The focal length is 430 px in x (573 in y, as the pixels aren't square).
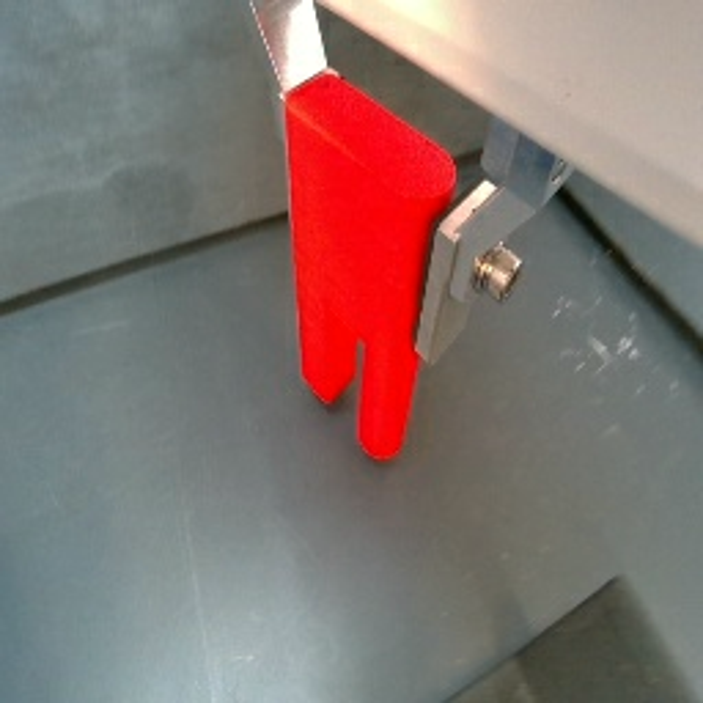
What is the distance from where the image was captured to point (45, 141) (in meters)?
0.23

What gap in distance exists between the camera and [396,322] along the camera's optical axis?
0.417 ft

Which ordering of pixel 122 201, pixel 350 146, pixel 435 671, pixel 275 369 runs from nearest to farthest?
pixel 350 146
pixel 435 671
pixel 275 369
pixel 122 201

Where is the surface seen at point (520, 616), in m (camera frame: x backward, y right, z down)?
(-0.159, 0.066, 0.073)

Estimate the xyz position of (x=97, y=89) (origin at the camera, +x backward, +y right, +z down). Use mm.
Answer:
(-229, -132, -107)

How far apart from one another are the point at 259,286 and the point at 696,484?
21.9cm

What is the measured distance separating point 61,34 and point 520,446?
277 millimetres

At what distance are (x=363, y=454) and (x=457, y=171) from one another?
0.572ft

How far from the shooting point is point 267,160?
10.06 inches

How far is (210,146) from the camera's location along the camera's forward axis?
0.25 meters

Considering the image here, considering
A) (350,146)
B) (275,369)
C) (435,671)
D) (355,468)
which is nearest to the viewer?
(350,146)

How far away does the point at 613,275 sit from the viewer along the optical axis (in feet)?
0.80

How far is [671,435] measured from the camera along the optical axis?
0.20 metres

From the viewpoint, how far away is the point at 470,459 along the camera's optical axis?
19.0 cm

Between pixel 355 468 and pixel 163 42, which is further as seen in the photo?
pixel 163 42

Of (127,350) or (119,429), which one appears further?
(127,350)

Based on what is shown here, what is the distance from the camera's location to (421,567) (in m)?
0.17

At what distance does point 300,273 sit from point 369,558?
0.09 m

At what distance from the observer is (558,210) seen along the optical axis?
0.894ft

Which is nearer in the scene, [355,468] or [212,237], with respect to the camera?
[355,468]

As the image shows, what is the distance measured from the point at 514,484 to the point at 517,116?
0.14 meters

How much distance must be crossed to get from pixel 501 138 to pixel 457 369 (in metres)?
0.13

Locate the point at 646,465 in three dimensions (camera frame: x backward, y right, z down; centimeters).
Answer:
(-18.7, 13.4, 3.7)
